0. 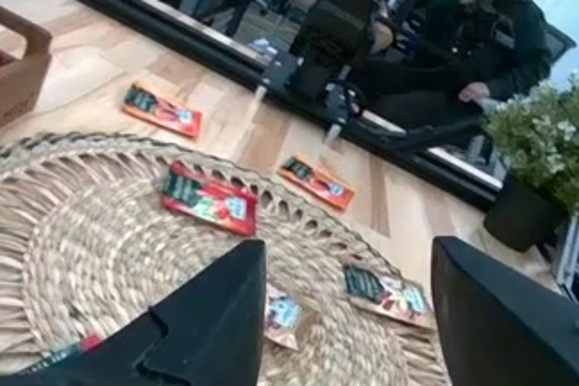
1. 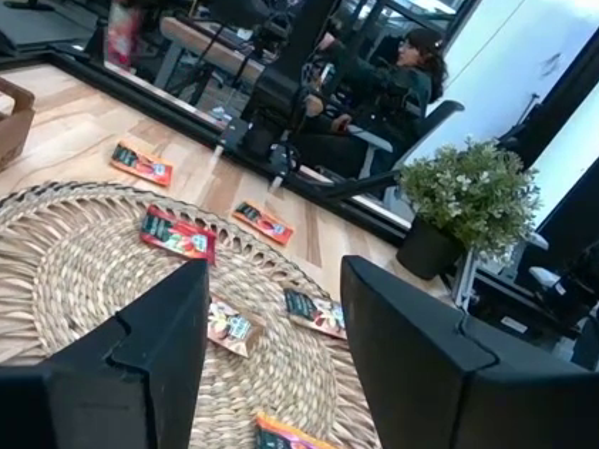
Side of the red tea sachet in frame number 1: left.
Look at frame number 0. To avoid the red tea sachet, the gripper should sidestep right.
